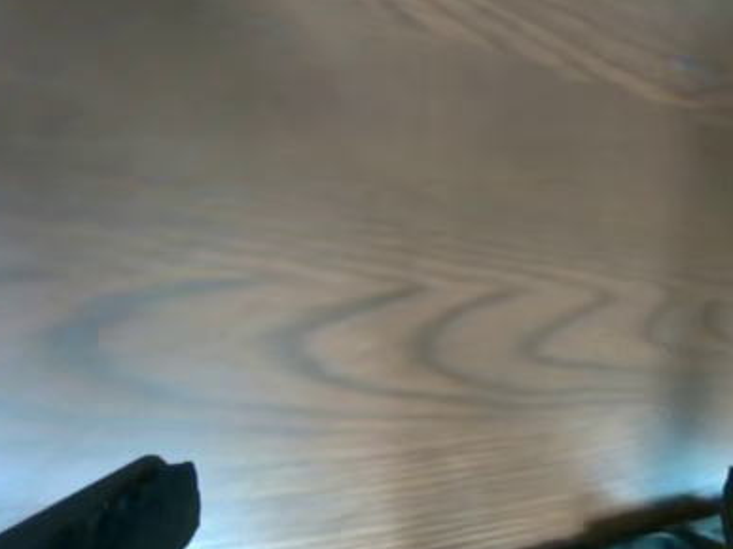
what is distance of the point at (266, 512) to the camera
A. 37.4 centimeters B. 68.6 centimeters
A. 37.4 centimeters
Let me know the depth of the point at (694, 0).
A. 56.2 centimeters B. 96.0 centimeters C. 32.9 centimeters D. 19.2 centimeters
A. 56.2 centimeters
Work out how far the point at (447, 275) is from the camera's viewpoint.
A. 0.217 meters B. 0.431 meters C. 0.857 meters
B. 0.431 meters
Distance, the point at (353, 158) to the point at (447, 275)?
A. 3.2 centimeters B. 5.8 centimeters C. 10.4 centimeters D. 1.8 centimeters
C. 10.4 centimeters
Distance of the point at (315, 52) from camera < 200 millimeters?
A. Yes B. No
B. No
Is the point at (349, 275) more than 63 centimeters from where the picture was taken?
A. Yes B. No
B. No
